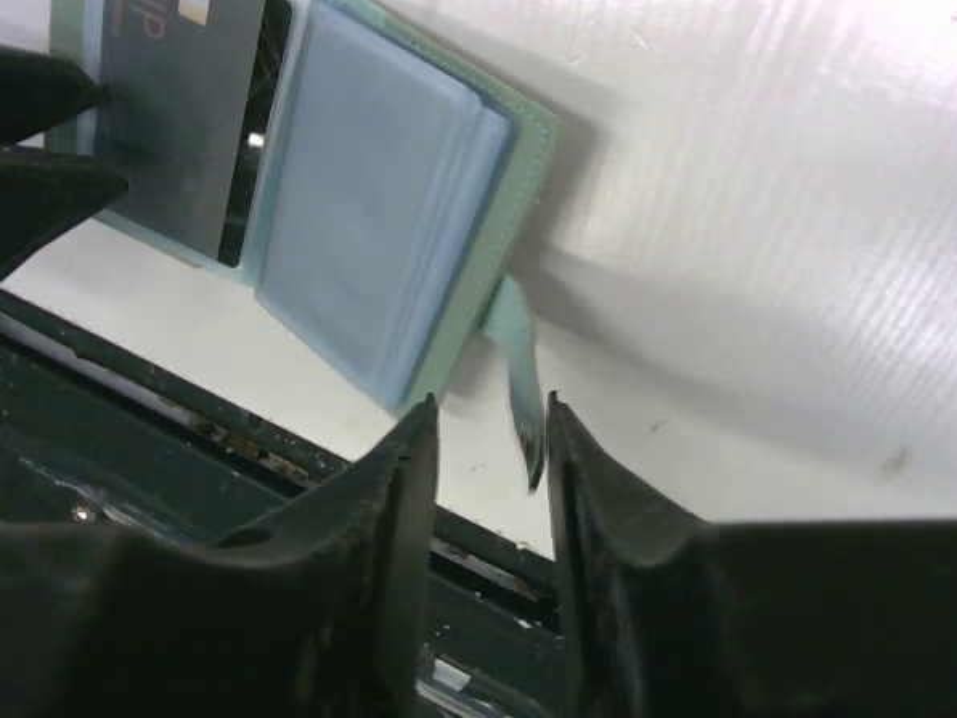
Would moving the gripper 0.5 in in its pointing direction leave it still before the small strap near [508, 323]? yes
